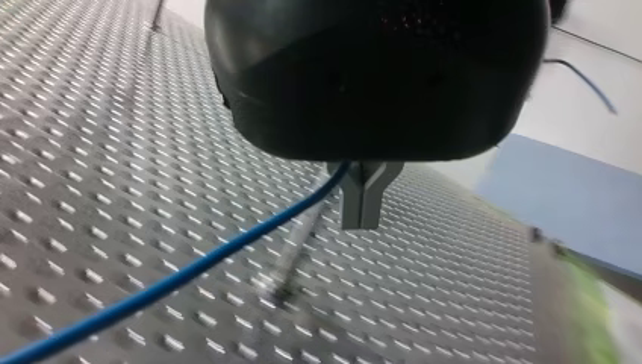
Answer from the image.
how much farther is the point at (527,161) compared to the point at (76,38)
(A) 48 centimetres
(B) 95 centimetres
(A)
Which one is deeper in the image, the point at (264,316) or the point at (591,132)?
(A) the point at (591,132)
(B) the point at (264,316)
(A)
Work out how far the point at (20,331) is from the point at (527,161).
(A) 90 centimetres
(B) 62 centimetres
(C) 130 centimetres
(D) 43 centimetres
(A)
